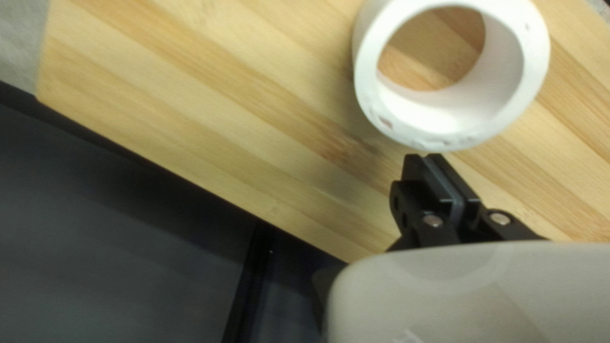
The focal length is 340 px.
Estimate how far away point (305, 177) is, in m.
0.20
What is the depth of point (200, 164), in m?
0.20
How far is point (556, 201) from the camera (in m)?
0.20
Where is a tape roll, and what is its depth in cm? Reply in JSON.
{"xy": [439, 120], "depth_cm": 13.9}
